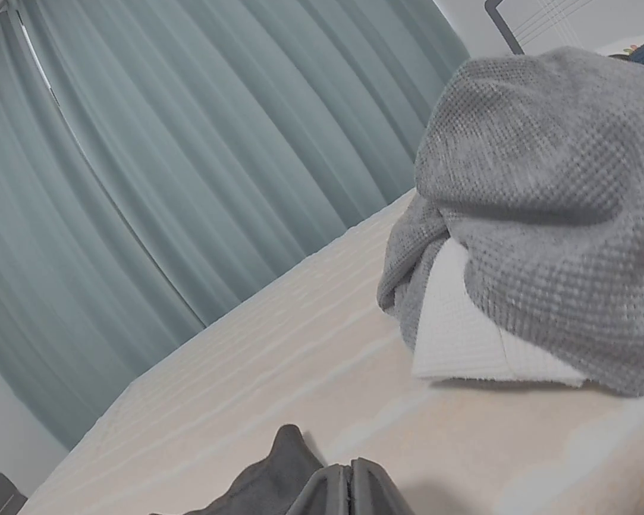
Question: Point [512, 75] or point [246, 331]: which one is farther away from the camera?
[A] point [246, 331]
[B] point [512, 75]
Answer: A

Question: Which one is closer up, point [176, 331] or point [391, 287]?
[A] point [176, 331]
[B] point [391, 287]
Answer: B

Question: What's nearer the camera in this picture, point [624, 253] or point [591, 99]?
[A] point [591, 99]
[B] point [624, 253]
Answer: B

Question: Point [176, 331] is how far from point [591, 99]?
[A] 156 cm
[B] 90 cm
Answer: A

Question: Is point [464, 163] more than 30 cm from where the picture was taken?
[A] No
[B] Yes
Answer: A

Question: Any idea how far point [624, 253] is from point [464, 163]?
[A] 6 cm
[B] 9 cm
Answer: B

